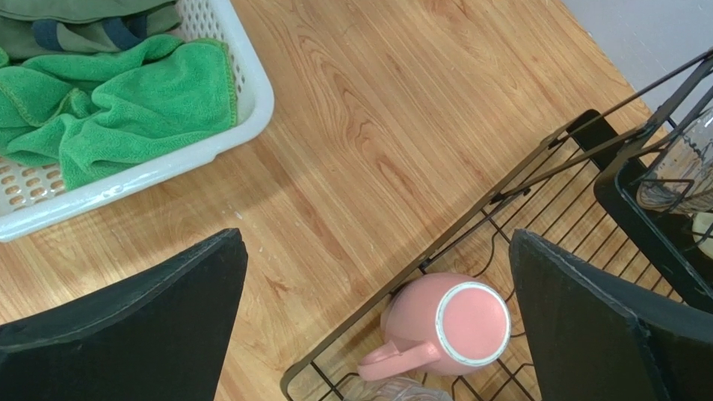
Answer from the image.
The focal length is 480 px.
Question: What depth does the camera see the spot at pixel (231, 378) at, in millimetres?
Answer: approximately 413 mm

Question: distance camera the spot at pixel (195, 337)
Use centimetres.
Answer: approximately 11.2 cm

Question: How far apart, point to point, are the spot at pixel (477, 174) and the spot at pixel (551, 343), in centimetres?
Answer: approximately 41.3 cm

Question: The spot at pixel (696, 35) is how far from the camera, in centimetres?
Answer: approximately 49.6 cm

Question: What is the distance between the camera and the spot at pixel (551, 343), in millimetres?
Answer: approximately 113 mm

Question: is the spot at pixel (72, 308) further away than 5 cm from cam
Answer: yes

